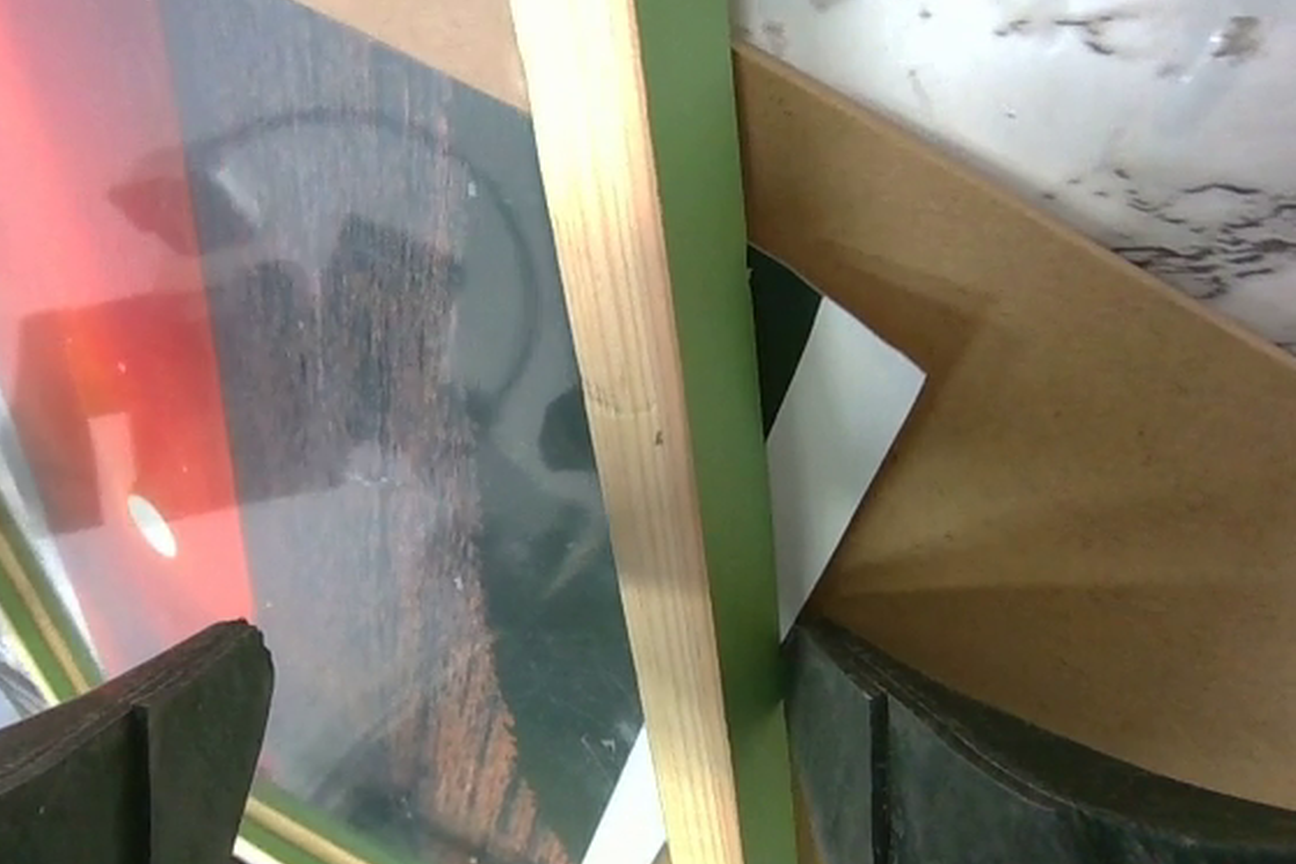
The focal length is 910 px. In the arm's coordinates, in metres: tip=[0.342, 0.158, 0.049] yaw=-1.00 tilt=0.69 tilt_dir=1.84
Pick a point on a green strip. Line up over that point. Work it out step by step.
Green strip: at (768, 814)
Where the gripper would land: (610, 560)
Offset right in the image ≈ 0.043 m
Offset up in the image ≈ -0.026 m
Image right, in the arm's axes = (cos(yaw), sin(yaw)) = (cos(-1.00), sin(-1.00)) = (0.540, -0.841)
Image up, in the arm's axes = (-sin(yaw), cos(yaw)) = (0.841, 0.540)
Move = offset right × image right + offset up × image up = 0.043 × (0.540, -0.841) + (-0.026) × (0.841, 0.540) = (0.001, -0.050) m
Goal = tip + move = (0.342, 0.158) + (0.001, -0.050) = (0.343, 0.108) m
Length of the move = √(0.001² + (-0.050)²) = 0.050 m
Lined up before the move (within 0.02 m)? 0.050 ≥ 0.02, so no
